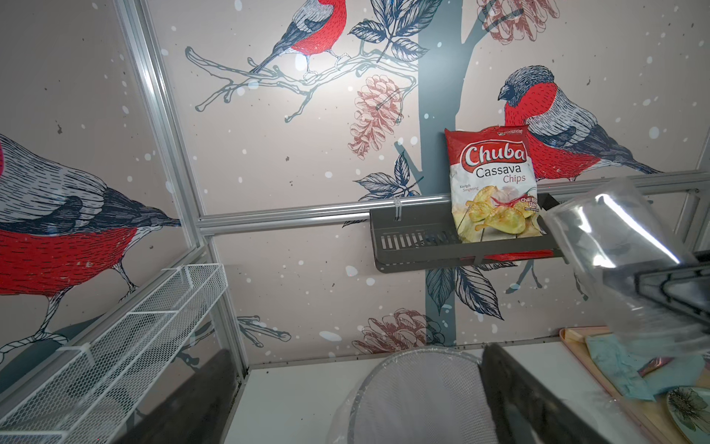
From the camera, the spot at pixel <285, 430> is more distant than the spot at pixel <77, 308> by 21 cm.
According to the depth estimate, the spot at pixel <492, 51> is 53 cm from the camera.
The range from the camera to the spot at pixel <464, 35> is 52 cm.
